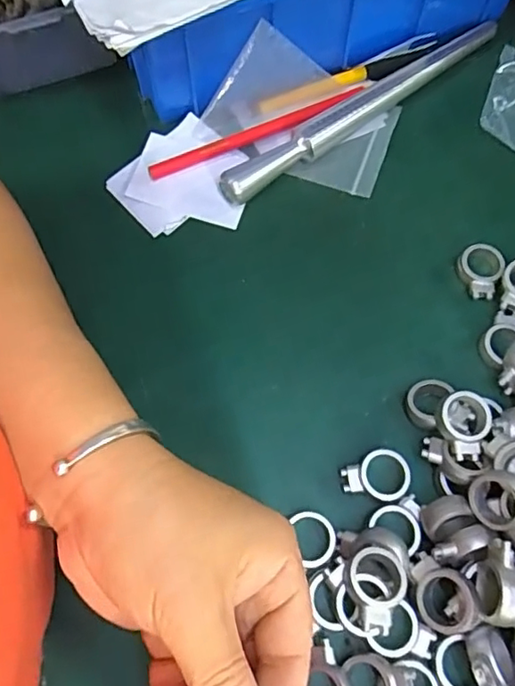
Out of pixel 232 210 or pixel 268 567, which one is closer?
pixel 268 567

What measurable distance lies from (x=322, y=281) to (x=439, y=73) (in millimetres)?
178

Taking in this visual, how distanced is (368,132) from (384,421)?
19.8 cm

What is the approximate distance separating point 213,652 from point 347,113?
0.311 metres

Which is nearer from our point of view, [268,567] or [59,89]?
[268,567]

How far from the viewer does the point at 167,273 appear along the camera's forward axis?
13.46 inches

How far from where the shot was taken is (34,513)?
0.213 meters

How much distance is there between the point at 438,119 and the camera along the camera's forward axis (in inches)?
14.65

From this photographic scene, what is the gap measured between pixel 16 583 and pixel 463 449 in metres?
0.205

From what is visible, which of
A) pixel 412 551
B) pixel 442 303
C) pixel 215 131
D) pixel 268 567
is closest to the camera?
pixel 268 567

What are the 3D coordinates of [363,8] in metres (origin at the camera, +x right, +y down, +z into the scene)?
(0.067, -0.211, 0.344)

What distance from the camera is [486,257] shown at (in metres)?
0.332

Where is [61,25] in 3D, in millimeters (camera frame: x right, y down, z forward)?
(-125, -203, 348)

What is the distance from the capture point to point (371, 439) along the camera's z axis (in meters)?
0.296

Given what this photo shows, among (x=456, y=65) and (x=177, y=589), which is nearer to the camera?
(x=177, y=589)

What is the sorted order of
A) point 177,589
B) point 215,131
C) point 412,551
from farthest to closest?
point 215,131 → point 412,551 → point 177,589

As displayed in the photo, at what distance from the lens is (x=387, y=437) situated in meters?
0.296

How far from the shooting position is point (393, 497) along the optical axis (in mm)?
279

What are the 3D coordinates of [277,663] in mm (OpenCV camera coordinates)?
(7, 111, 196)

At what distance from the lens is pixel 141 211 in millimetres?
349

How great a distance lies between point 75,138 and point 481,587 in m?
0.363

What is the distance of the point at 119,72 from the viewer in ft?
1.299

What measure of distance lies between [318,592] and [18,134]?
13.66 inches
